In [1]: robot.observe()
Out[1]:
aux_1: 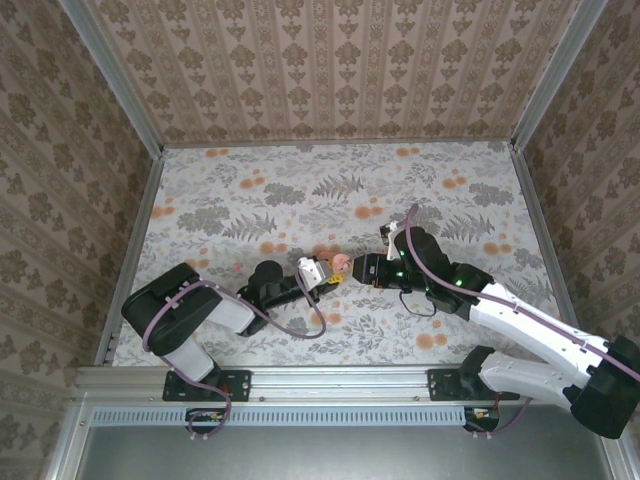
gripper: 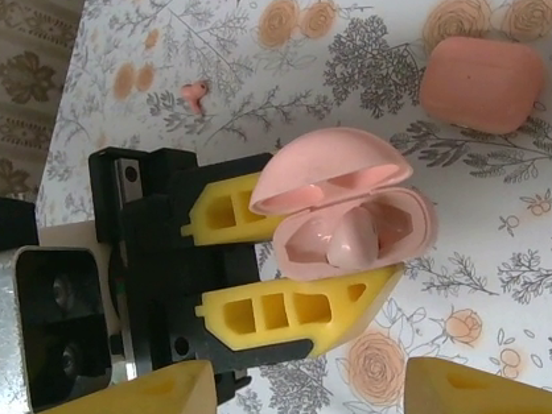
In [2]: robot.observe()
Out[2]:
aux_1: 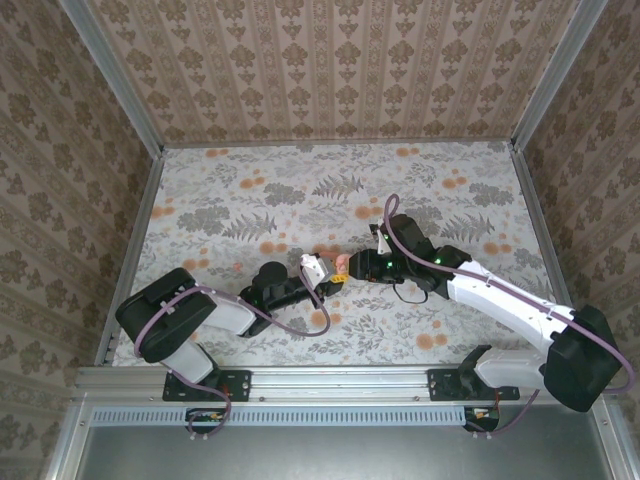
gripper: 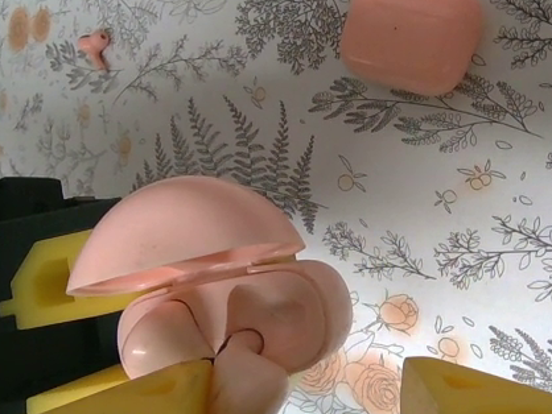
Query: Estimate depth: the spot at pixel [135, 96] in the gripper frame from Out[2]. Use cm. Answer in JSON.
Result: {"value_cm": 35.4}
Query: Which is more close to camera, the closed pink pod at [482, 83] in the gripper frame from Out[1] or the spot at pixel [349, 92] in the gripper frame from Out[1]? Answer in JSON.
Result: {"value": "closed pink pod at [482, 83] in the gripper frame from Out[1]"}
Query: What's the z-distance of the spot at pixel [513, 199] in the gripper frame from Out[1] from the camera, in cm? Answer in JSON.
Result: {"value_cm": 24.6}
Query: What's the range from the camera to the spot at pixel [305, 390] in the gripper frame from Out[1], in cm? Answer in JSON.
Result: {"value_cm": 31.9}
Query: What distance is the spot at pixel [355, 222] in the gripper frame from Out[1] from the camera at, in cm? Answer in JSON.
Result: {"value_cm": 13.5}
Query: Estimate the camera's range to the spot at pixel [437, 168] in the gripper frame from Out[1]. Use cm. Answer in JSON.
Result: {"value_cm": 27.6}
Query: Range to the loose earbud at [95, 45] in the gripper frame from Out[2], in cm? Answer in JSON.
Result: {"value_cm": 36.9}
